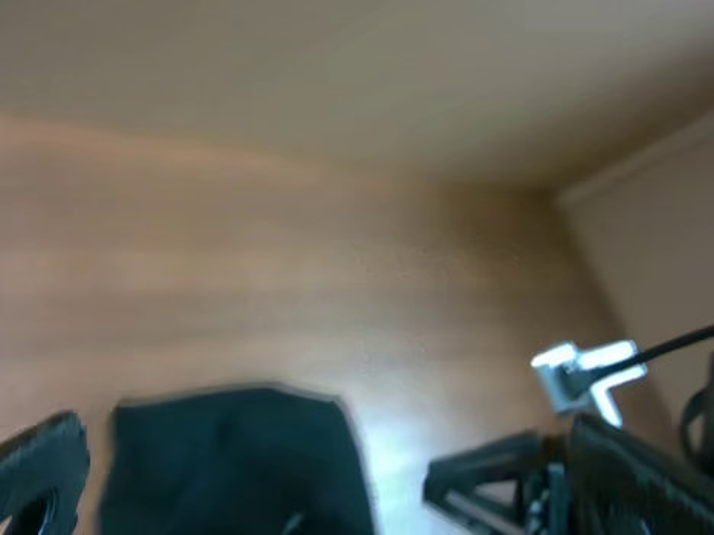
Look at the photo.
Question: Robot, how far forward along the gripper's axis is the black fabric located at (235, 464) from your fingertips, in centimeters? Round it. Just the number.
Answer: 22

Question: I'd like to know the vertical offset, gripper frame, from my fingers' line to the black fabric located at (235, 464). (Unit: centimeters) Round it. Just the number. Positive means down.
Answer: 26

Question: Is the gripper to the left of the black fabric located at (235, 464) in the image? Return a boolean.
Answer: False

